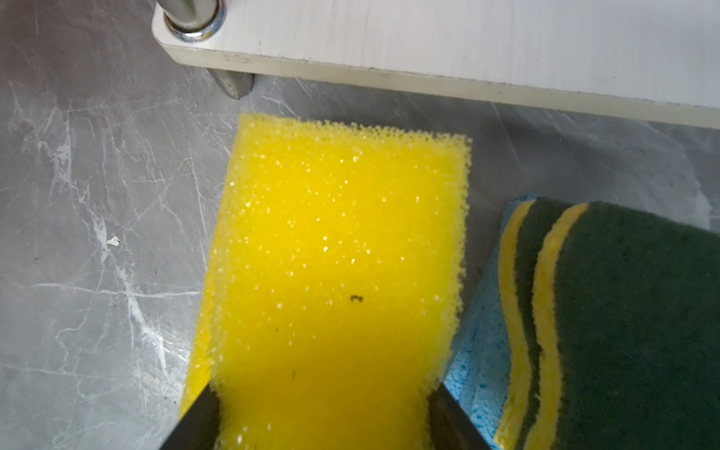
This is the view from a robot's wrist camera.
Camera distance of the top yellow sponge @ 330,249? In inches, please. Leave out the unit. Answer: 4
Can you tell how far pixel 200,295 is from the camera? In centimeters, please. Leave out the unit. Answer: 20
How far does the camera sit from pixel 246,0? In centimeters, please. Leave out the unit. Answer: 15
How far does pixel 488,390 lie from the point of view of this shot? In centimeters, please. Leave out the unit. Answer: 17
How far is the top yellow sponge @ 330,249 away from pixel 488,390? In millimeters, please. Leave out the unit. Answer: 131
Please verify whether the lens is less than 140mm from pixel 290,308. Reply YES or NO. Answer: YES.
